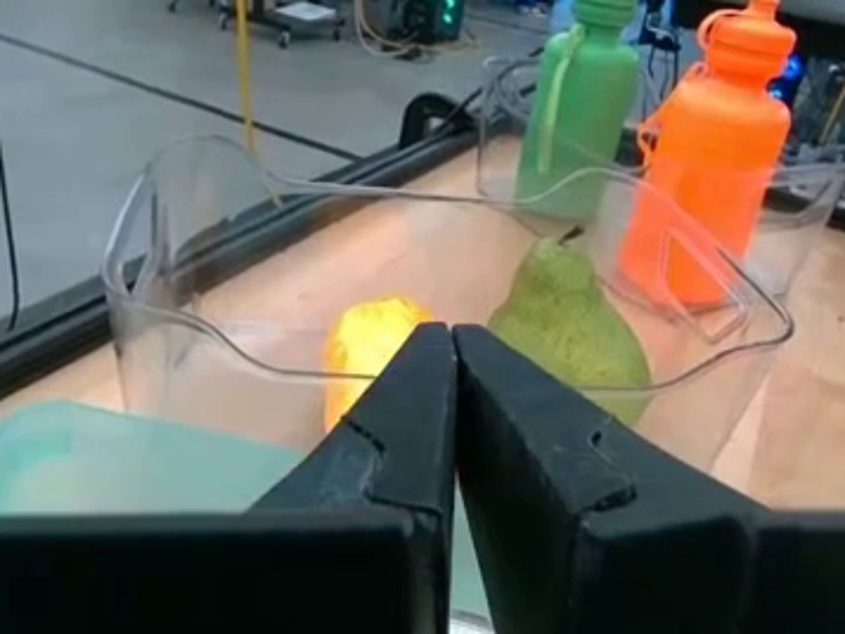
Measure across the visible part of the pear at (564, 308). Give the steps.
True size ≈ 6.8 cm
Edge pixels: (515, 274), (647, 366)
Size in the image = √((647 - 515)² + (366 - 274)²) = 161 px
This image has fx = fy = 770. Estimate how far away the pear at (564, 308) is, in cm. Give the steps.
Distance = focal length · true size / size in the image = 770 · 6.8 / 161 = 32.5 cm
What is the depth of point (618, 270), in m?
0.53
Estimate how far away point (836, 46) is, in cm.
98.1
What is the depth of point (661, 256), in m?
0.50
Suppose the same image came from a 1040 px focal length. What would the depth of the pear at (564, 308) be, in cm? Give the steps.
Distance = focal length · true size / size in the image = 1040 · 6.8 / 161 = 43.9 cm
